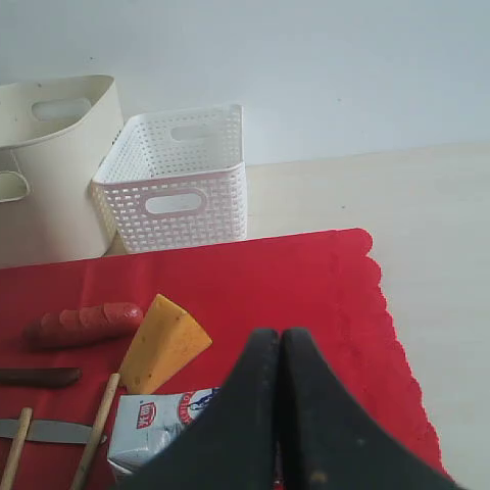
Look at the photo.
Should someone push the yellow cheese wedge rightward, as the camera sees it, to bring it within the gripper's reach?

Yes

Should the camera pan right to bring the yellow cheese wedge to the centre of the shot?

No

